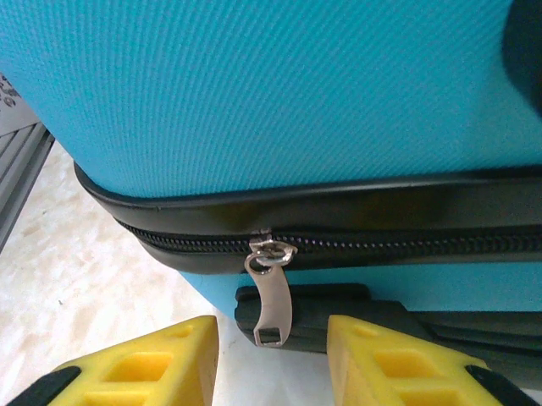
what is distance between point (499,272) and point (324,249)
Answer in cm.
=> 5.2 centimetres
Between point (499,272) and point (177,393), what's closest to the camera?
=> point (177,393)
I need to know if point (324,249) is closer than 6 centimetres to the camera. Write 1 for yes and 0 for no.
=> 0
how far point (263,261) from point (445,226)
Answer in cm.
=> 4.4 centimetres
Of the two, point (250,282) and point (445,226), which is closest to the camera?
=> point (445,226)
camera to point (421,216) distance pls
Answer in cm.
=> 7.4 centimetres
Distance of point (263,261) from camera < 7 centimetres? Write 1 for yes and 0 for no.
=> 0
